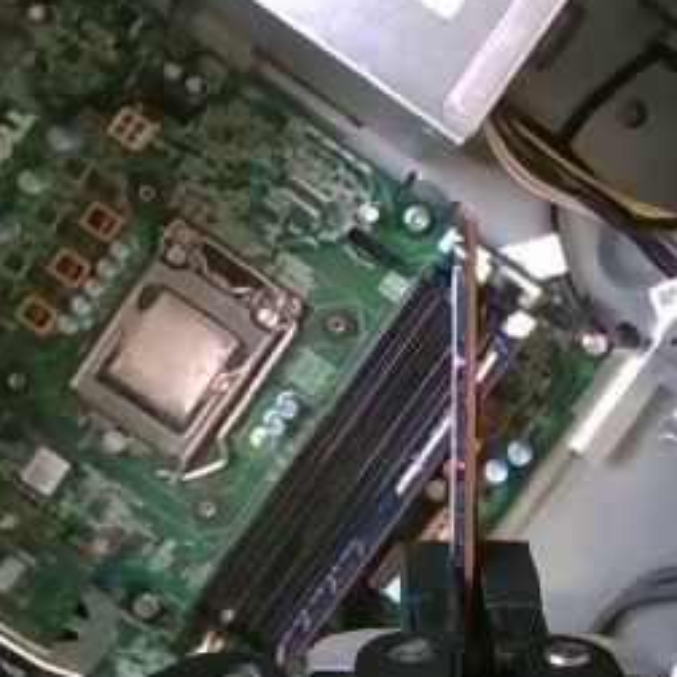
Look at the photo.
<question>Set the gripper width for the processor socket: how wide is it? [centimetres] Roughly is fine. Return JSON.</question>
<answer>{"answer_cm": 5}</answer>
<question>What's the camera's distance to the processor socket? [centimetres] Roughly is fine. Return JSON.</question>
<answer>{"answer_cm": 34}</answer>
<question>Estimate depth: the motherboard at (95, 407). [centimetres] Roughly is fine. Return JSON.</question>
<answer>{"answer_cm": 35}</answer>
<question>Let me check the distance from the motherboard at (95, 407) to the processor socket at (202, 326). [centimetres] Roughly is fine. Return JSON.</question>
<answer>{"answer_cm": 4}</answer>
